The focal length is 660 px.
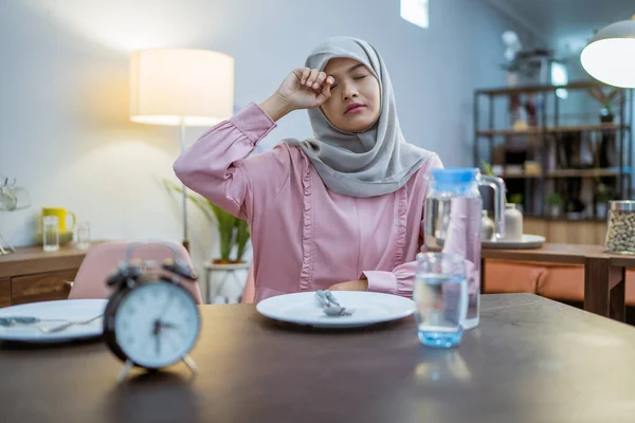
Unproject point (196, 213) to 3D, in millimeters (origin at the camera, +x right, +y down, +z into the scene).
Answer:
(-650, 9, 3564)

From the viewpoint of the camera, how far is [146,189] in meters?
3.26

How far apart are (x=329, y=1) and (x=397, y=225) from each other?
126 inches

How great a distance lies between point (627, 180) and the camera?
7363 millimetres

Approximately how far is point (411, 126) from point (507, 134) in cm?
163

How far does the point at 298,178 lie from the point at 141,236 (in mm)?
1759

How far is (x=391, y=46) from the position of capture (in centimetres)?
523

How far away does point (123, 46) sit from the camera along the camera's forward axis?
3.09 meters

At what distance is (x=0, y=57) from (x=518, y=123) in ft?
17.0

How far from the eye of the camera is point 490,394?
660 mm

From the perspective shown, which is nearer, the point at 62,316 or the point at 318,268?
the point at 62,316

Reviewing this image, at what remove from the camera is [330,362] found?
2.52 feet

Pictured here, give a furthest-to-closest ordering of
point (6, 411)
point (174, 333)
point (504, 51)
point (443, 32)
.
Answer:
point (504, 51) > point (443, 32) > point (174, 333) > point (6, 411)

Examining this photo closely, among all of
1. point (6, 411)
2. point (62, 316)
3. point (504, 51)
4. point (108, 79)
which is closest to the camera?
point (6, 411)

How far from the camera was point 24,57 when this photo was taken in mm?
2656

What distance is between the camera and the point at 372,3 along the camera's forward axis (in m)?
4.99

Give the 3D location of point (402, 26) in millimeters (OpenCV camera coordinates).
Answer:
(692, -1501, 5398)

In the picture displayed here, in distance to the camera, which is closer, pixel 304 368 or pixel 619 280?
pixel 304 368

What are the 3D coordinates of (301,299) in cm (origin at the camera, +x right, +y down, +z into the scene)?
(-3, 14, 109)

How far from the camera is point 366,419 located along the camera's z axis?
60 cm

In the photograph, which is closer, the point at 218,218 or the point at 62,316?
the point at 62,316

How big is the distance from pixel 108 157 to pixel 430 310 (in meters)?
2.49

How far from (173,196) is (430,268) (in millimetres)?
2718
